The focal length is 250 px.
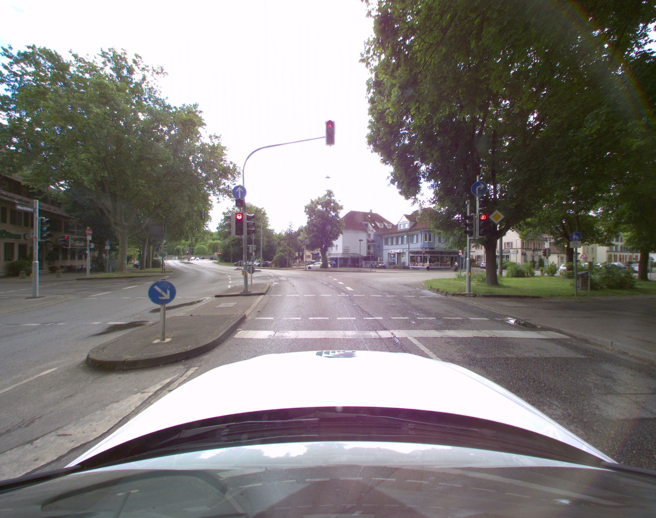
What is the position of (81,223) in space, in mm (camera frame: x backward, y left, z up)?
(-27512, 28138, 3801)

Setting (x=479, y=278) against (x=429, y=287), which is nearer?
(x=429, y=287)

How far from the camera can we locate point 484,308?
7714mm

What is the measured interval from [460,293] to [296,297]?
22.7 feet

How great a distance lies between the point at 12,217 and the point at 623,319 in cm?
3901

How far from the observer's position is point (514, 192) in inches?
404

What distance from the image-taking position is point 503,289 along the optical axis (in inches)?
488

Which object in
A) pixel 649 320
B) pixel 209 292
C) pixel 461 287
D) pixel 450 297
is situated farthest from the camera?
pixel 461 287

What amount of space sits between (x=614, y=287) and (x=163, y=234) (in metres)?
36.8

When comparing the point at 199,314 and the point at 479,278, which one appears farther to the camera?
the point at 479,278

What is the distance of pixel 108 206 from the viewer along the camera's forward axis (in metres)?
22.5

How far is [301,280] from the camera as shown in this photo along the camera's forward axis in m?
17.8

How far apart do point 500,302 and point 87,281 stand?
26546mm

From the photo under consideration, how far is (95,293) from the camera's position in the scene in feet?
39.5

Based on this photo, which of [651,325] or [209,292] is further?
[209,292]

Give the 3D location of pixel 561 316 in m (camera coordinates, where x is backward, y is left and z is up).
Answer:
(-6.67, -6.22, -1.57)

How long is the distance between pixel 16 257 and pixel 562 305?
38780 mm

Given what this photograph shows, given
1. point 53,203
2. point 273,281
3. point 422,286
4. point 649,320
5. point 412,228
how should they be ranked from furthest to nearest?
point 412,228, point 53,203, point 273,281, point 422,286, point 649,320

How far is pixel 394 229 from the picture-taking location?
174ft

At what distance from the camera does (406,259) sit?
48025 mm

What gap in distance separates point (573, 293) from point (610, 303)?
240 cm

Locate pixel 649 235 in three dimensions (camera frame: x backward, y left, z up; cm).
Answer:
(-1688, -2175, 147)

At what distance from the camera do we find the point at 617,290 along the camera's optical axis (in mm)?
12721
